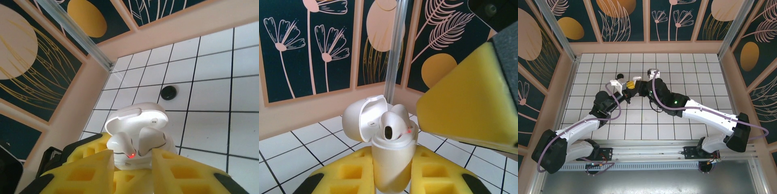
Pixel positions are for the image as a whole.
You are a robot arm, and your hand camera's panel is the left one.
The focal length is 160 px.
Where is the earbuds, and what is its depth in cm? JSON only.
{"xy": [151, 138], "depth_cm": 10.0}
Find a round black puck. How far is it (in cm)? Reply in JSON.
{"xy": [168, 93], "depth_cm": 48.3}
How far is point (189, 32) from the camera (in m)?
0.57
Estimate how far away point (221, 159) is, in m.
0.33
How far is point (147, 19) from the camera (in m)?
0.58
